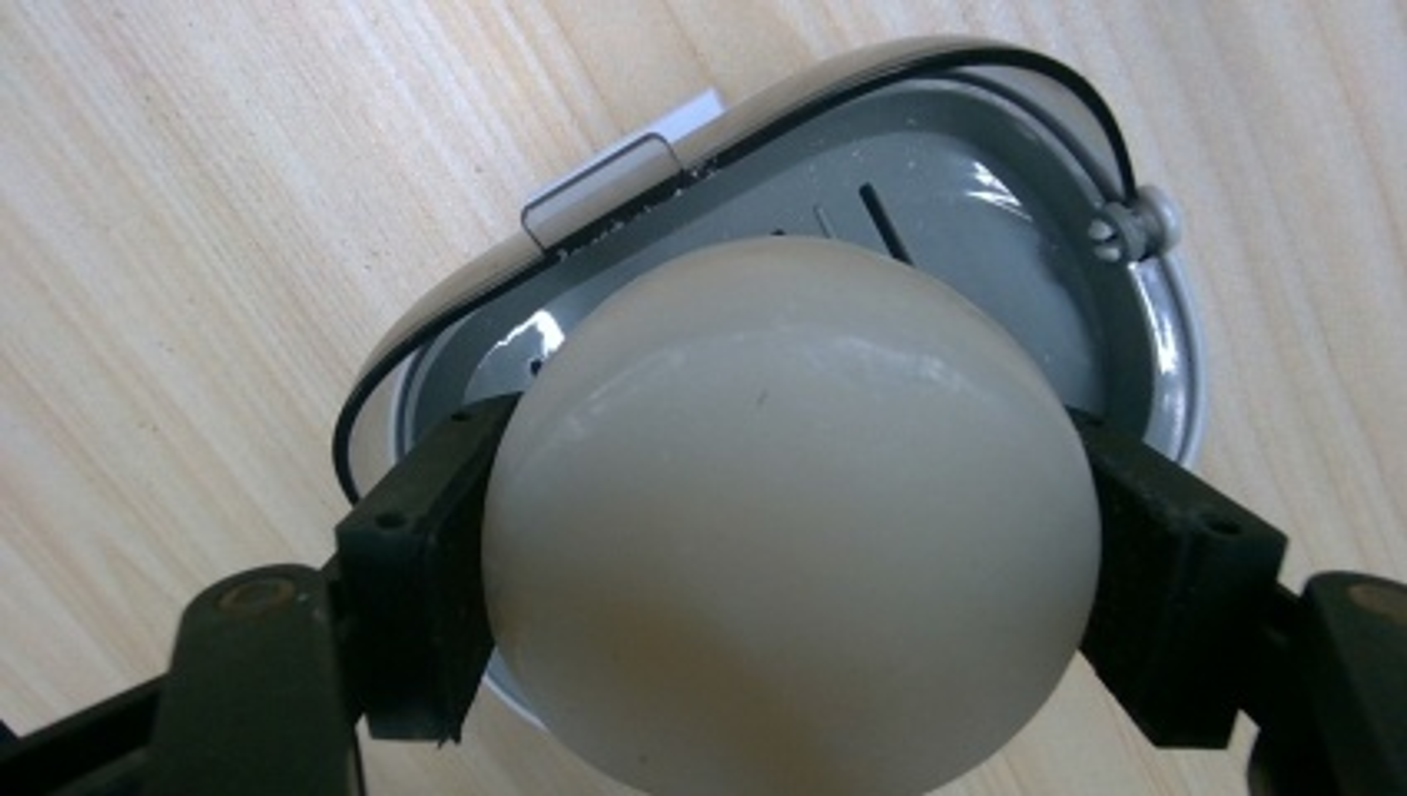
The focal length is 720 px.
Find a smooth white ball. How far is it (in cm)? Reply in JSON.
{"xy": [794, 522], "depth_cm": 6.9}
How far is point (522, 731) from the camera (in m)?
0.192
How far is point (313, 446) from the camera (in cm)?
16.9
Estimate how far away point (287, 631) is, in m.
0.060
